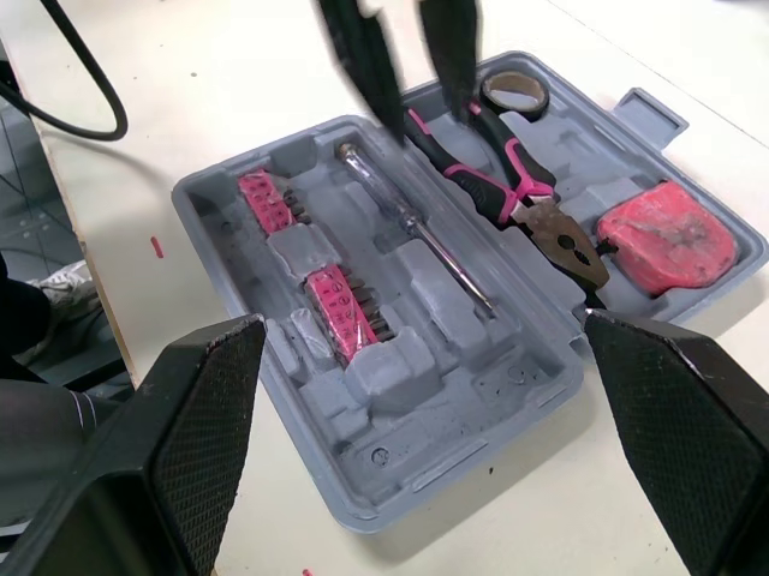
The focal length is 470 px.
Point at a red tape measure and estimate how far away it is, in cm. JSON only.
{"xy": [667, 246], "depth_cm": 22.9}
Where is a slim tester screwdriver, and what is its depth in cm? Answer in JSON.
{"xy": [386, 198], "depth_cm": 26.1}
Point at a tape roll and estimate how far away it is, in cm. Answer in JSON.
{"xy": [514, 89], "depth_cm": 30.7}
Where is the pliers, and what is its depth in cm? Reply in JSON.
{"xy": [517, 199], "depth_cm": 25.3}
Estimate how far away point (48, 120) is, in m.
0.302
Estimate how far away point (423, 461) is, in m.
0.192
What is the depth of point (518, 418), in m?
0.195
